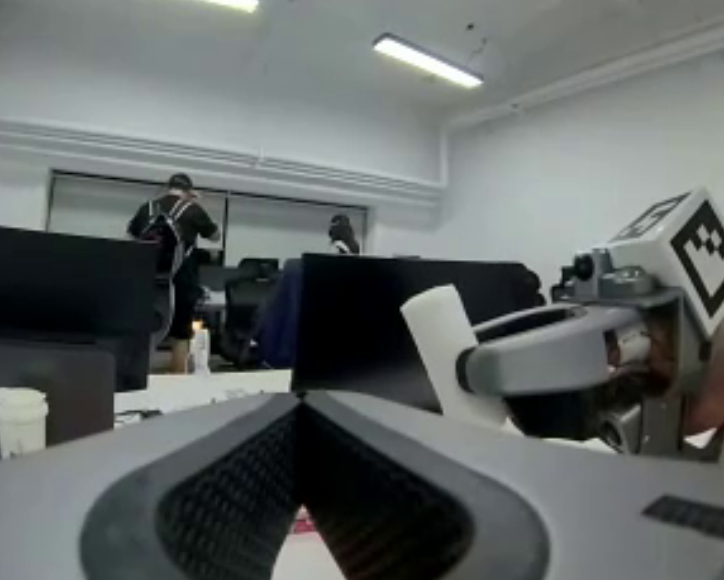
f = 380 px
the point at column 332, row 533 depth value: 10.3 centimeters
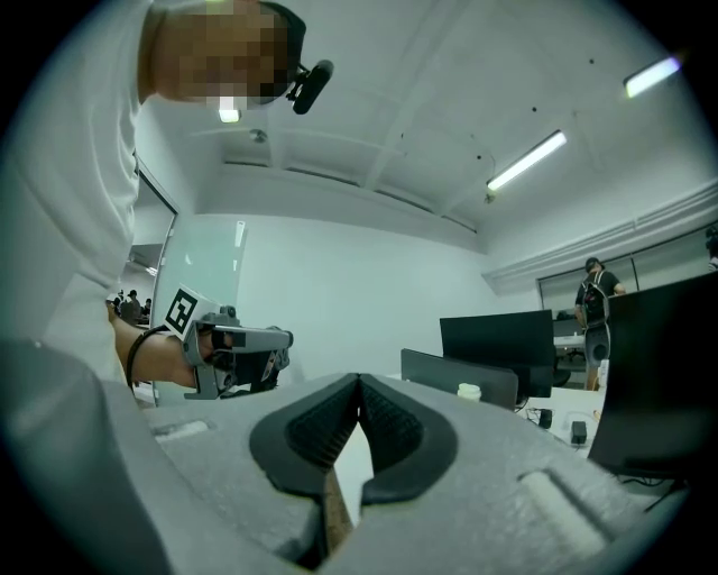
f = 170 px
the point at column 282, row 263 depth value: 191.3 centimeters
